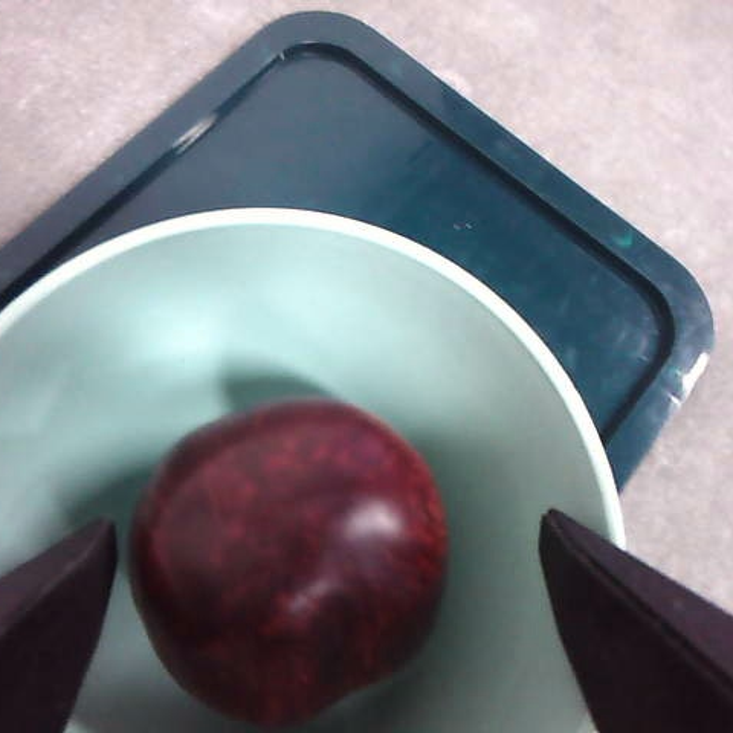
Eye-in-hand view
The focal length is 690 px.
width (the glossy dark maroon plum): 55 mm
the pale green ceramic bowl seen at (16, 396) → the glossy dark maroon plum seen at (289, 578) length: 61 mm
the pale green ceramic bowl distance from viewpoint: 126 mm
